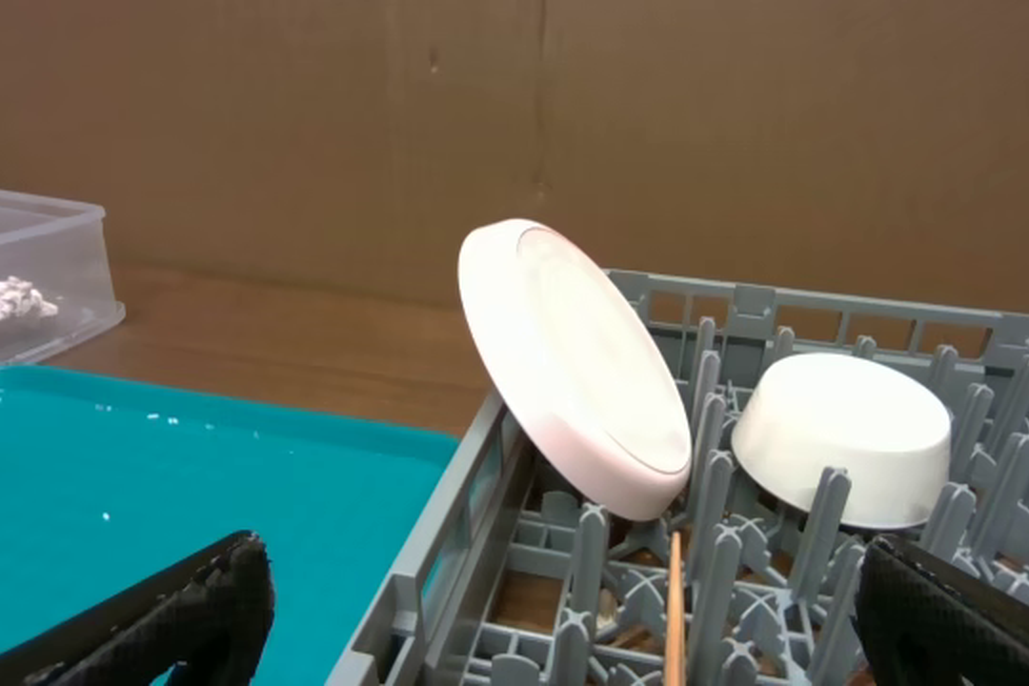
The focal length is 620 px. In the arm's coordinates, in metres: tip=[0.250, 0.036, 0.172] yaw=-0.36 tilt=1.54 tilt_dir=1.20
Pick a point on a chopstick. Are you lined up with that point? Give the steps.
Chopstick: at (675, 627)
Where the gripper would land, going straight down: below the picture
Gap right in the picture ≈ 0.058 m
Gap up in the picture ≈ 0.115 m
Picture right, in the arm's axes = (cos(yaw), sin(yaw)) = (cos(-0.36), sin(-0.36)) = (0.936, -0.352)
Picture up, in the arm's axes = (-sin(yaw), cos(yaw)) = (0.352, 0.936)
Move = gap right × picture right + gap up × picture up = 0.058 × (0.936, -0.352) + 0.115 × (0.352, 0.936) = (0.095, 0.087) m
New position = tip + move = (0.250, 0.036) + (0.095, 0.087) = (0.345, 0.123) m
Distance to move = √(0.095² + 0.087²) = 0.129 m
Lined up (within 0.02 m)? 0.129 ≥ 0.02, so no
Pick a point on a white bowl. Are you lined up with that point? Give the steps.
White bowl: at (841, 412)
Where the gripper would land, going straight down: below the picture
Gap right in the picture ≈ 0.146 m
Gap up in the picture ≈ 0.194 m
Picture right, in the arm's axes = (cos(yaw), sin(yaw)) = (cos(-0.36), sin(-0.36)) = (0.936, -0.352)
Picture up, in the arm's axes = (-sin(yaw), cos(yaw)) = (0.352, 0.936)
Move = gap right × picture right + gap up × picture up = 0.146 × (0.936, -0.352) + 0.194 × (0.352, 0.936) = (0.205, 0.130) m
New position = tip + move = (0.250, 0.036) + (0.205, 0.130) = (0.455, 0.166) m
Distance to move = √(0.205² + 0.130²) = 0.243 m
Lined up (within 0.02 m)? 0.243 ≥ 0.02, so no
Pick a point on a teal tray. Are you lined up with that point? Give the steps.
Teal tray: at (117, 469)
Where the gripper would land, going straight down: below the picture
Gap right in the picture ≈ -0.272 m
Gap up in the picture ≈ 0.242 m
Picture right, in the arm's axes = (cos(yaw), sin(yaw)) = (cos(-0.36), sin(-0.36)) = (0.936, -0.352)
Picture up, in the arm's axes = (-sin(yaw), cos(yaw)) = (0.352, 0.936)
Move = gap right × picture right + gap up × picture up = -0.272 × (0.936, -0.352) + 0.242 × (0.352, 0.936) = (-0.169, 0.322) m
New position = tip + move = (0.250, 0.036) + (-0.169, 0.322) = (0.081, 0.358) m
Distance to move = √((-0.169)² + 0.322²) = 0.364 m
Lined up (within 0.02 m)? 0.364 ≥ 0.02, so no
